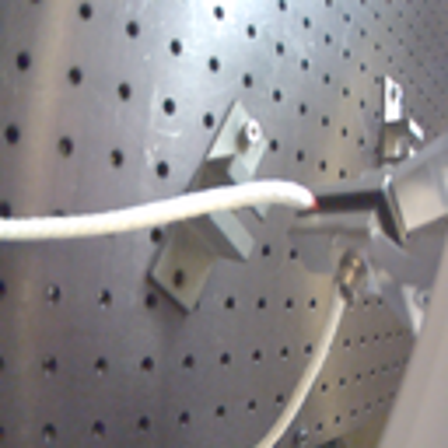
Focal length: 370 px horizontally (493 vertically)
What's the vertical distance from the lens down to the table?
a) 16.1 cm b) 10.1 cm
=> a
